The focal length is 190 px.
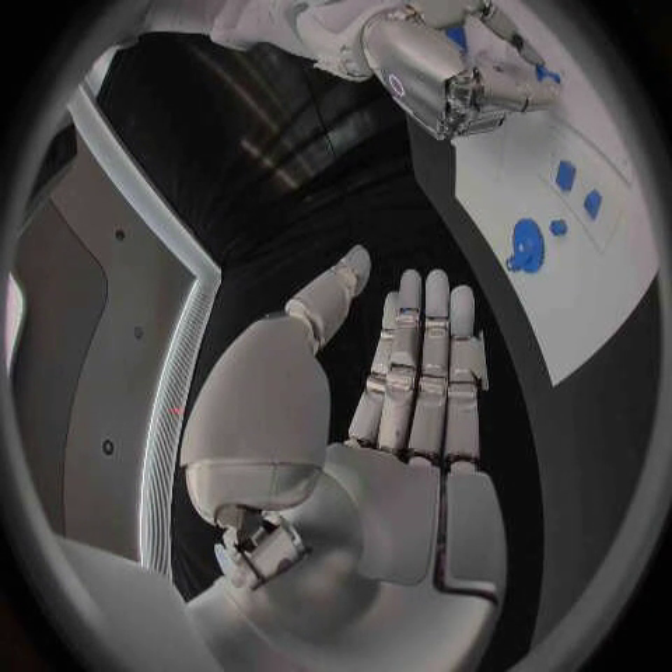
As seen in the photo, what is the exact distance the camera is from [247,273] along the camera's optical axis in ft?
4.067

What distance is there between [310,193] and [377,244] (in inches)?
25.15

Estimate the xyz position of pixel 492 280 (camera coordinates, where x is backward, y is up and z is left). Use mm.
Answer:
(-320, 92, -321)

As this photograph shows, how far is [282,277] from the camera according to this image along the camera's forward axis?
1.006 m

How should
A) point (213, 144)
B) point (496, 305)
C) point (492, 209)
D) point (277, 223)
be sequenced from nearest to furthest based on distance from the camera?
1. point (492, 209)
2. point (496, 305)
3. point (213, 144)
4. point (277, 223)

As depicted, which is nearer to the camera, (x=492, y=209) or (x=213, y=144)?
(x=492, y=209)

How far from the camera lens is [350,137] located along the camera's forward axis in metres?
0.807

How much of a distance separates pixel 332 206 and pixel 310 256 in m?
0.322

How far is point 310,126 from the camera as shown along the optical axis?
768 mm

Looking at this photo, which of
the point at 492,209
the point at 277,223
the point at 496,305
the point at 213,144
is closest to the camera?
the point at 492,209

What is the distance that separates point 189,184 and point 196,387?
1.117 metres

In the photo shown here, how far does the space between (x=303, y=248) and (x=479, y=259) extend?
0.877 meters

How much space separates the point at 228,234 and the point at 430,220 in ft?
4.699

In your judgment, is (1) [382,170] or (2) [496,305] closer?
(2) [496,305]

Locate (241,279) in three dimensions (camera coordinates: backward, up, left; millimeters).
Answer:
(-1247, 323, 697)

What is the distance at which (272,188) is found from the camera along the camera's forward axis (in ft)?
3.461

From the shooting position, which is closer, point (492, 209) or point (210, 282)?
point (492, 209)

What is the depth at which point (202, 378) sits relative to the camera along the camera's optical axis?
1.008 metres

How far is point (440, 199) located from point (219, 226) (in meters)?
1.498

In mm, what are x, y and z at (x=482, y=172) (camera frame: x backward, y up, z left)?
(-222, 218, -240)

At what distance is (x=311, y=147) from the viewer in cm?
86.9

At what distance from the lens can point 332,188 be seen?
1053 millimetres

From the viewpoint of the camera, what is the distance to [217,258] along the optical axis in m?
1.461
